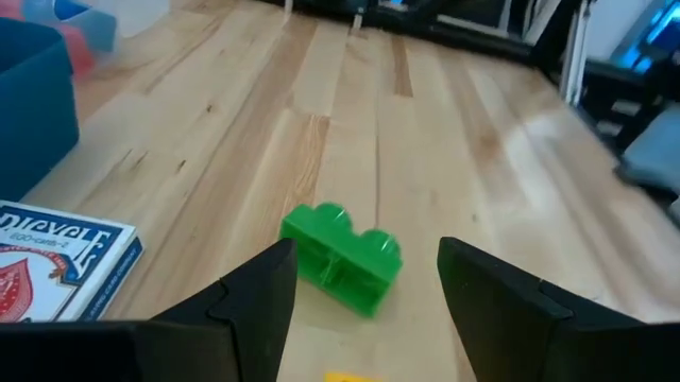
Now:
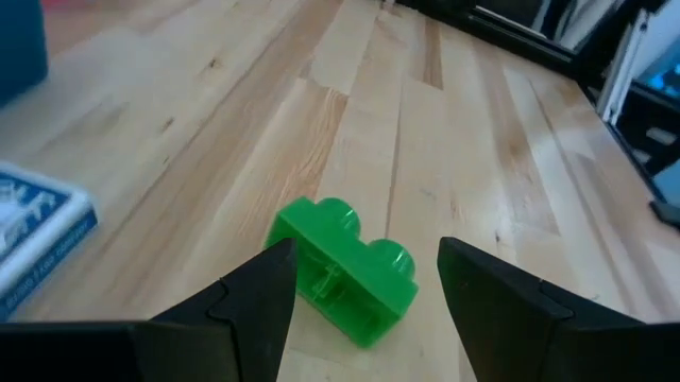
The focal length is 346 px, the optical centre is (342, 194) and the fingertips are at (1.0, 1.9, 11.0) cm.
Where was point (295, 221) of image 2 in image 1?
[299, 223]
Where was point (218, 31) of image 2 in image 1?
[209, 80]
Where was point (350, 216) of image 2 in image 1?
[343, 215]
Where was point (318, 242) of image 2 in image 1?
[319, 238]
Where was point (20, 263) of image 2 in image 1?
[94, 283]
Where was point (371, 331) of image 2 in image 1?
[371, 304]
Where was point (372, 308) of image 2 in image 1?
[370, 285]
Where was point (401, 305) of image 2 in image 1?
[391, 276]
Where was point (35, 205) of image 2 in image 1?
[97, 241]
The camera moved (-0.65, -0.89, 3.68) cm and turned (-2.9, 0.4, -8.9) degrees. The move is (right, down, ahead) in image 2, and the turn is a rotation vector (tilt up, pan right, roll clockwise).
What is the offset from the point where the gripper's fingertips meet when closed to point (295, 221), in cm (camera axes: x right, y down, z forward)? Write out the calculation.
Match in image 1: (299, 223)
Lens distortion: small
Without the rotation = (299, 223) rotated by (2.9, -0.4, 8.9) degrees = (294, 198)
Disparity in y = 198 - 221 = -23 px
Pixels from centre = 198 - 194 = 4 px
Depth = (focal length · move down - pixels from centre · move ahead) / disparity = (346 · (-0.89) - 4 · 3.68) / (-23) = (-307.94 - 14.72) / (-23) = -322.66 / (-23) = 14.0 cm
Right of the camera = (x - centre x) · depth / focal length = (295 - 342) · 14.0 / 346 = -1.9 cm
Down from the camera = (y - centre y) · depth / focal length = (221 - 194) · 14.0 / 346 = 1.1 cm
Offset = (right, down, depth) - fingertips = (-1.9, 1.1, 14.0) - (1.0, 1.9, 11.0) = (-2.9, -0.8, 3.0) cm
Would the fingertips close on that exact spot? no
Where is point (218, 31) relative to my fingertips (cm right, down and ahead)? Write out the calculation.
Match in image 1: (209, 80)
Lens distortion: small
Without the rotation = (209, 80) rotated by (2.9, -0.4, 8.9) degrees = (225, 40)
Disparity in y = 40 - 31 = 9 px, too small to triangulate
Depth by eye ≈ 28.4 cm
Right of the camera ≈ -10.3 cm
Down from the camera ≈ -13.6 cm
Offset = (right, down, depth) - fingertips = (-10.3, -13.6, 28.4) - (1.0, 1.9, 11.0) = (-11.3, -15.5, 17.4) cm
Would the fingertips close on that exact spot? no
